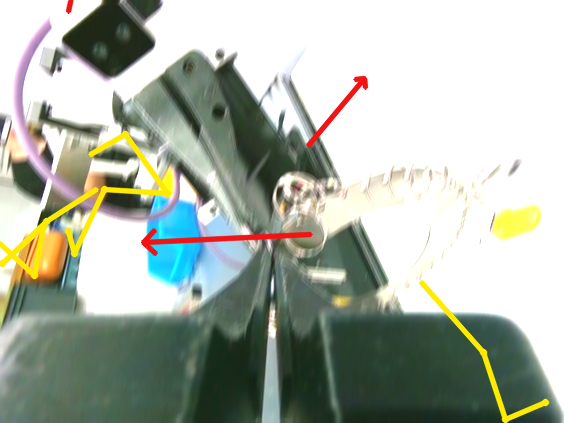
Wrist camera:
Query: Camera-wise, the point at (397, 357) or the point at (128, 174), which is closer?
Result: The point at (397, 357), I think.
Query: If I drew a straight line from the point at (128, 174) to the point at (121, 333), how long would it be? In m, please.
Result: Estimated: 1.585 metres.
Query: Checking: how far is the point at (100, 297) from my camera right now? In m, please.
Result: The camera is 2.359 metres from the point at (100, 297).
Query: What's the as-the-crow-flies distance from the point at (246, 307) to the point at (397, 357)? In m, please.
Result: Just about 0.054 metres.
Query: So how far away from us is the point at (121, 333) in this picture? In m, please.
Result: The point at (121, 333) sits about 0.032 metres away.
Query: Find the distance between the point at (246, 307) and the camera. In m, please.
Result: It's about 0.081 metres away.
